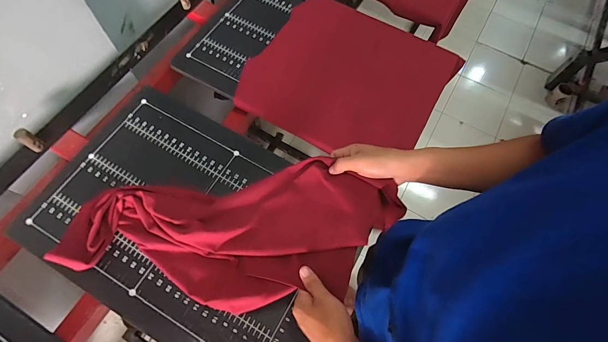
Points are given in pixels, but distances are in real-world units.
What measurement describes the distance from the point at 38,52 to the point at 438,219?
79.6cm

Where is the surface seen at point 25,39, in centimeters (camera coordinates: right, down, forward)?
(-53.1, -25.2, 61.9)

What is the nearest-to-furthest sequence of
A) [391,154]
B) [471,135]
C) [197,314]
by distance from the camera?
[391,154], [197,314], [471,135]

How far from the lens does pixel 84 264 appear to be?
563 millimetres

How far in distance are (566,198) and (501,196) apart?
7.8cm

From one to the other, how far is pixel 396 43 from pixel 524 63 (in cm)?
166.3

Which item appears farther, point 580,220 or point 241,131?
point 241,131

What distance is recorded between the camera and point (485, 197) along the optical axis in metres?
0.376

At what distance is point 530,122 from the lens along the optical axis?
1991mm

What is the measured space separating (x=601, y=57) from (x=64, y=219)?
2318 millimetres

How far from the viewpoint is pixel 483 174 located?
46.3 centimetres

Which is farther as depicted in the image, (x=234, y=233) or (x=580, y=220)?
(x=234, y=233)

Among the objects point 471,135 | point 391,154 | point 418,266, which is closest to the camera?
point 418,266

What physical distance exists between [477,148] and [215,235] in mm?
445

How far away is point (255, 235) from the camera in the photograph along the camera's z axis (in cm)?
56.0

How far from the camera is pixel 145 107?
73.3 centimetres

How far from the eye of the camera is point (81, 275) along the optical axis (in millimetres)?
579

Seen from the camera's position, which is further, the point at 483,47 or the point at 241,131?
the point at 483,47

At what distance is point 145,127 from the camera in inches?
28.07

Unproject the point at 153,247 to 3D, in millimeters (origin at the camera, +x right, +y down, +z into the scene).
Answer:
(-277, 140, 595)

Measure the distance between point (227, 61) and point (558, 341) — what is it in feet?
2.580

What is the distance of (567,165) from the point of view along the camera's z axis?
288mm

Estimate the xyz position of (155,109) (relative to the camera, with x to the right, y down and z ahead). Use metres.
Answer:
(-0.335, -0.138, 0.731)
